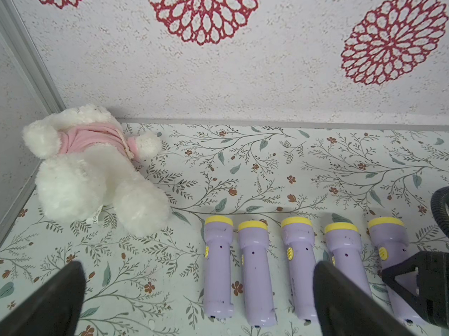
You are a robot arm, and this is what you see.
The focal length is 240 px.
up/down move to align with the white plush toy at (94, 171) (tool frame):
down: 3.1 inches
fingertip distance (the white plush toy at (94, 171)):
9.4 inches
